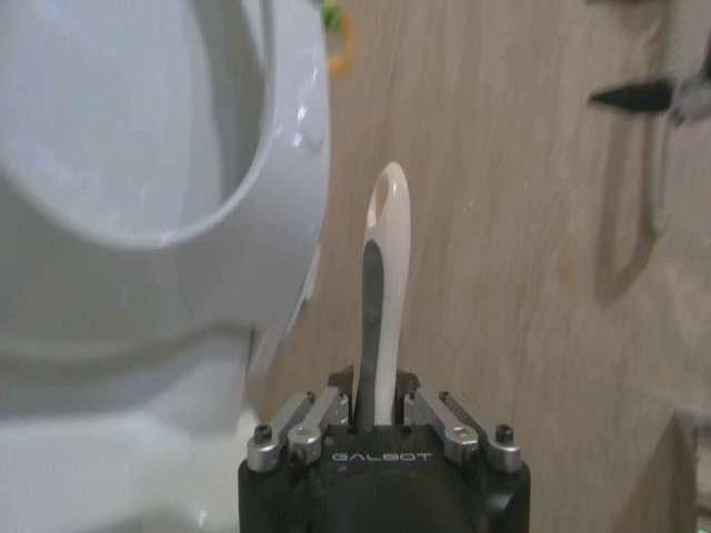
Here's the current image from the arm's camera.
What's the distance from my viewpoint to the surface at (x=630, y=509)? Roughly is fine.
44 centimeters
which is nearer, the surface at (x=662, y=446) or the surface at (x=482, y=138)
The surface at (x=662, y=446)
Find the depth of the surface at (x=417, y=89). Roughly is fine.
71 centimeters
